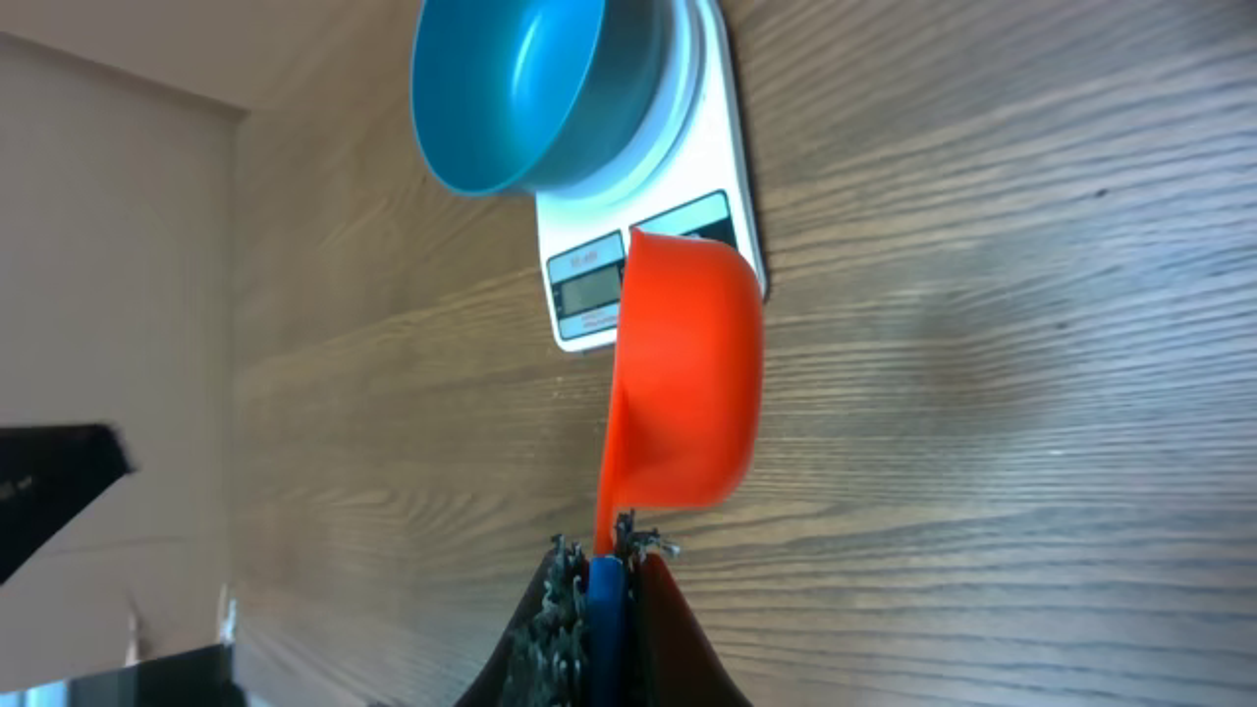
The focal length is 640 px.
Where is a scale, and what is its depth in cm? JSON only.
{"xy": [670, 189], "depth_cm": 34.9}
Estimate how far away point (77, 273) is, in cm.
78.7
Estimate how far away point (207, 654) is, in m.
0.887
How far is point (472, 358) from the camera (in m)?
0.508
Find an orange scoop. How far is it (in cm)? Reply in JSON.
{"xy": [688, 381], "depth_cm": 10.8}
